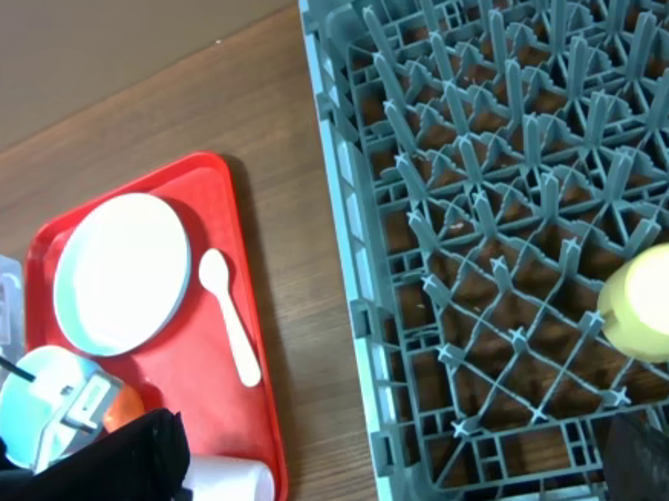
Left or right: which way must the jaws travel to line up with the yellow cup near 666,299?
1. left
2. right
2
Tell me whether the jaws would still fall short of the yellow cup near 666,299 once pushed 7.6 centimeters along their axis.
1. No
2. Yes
2
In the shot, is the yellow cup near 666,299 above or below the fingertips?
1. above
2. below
1
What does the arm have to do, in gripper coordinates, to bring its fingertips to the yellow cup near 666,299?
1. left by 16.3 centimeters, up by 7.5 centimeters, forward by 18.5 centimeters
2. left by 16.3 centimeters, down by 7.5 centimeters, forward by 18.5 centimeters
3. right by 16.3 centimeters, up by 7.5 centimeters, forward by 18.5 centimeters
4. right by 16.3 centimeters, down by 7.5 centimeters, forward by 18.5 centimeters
4
